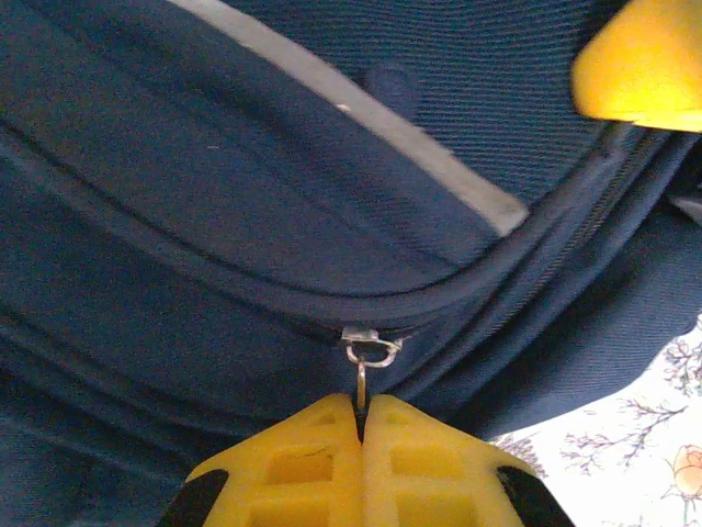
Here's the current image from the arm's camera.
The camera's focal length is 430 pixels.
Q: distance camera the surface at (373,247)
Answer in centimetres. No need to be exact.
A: 9 centimetres
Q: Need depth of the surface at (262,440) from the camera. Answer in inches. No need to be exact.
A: 3 inches
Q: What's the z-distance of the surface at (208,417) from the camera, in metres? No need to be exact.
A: 0.11 metres
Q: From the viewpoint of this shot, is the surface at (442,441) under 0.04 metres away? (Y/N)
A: N
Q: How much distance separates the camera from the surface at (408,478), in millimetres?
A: 62 millimetres
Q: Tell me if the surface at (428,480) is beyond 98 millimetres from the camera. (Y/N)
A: N
